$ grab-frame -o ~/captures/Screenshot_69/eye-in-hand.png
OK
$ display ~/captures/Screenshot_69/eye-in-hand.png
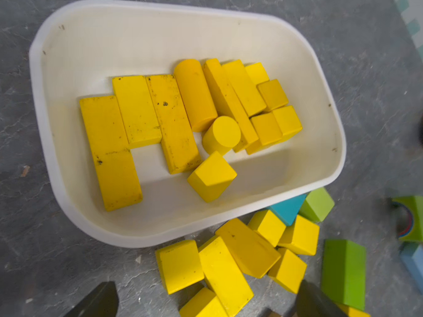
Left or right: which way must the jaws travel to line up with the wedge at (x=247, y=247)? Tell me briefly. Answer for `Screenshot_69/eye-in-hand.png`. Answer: Right, that's it.
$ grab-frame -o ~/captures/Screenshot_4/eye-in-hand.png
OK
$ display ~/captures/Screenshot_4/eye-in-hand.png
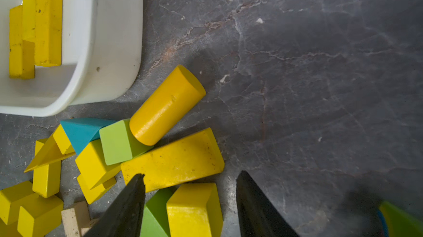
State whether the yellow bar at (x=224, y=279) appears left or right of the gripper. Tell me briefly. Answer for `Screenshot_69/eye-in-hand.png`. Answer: Right, as far as I can tell.
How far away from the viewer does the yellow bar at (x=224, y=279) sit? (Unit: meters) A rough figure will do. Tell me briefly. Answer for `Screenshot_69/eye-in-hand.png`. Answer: 0.18 m, roughly.
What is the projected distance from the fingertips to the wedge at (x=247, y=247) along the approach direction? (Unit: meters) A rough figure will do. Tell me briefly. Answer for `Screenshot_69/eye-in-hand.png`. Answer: I'd say 0.08 m.
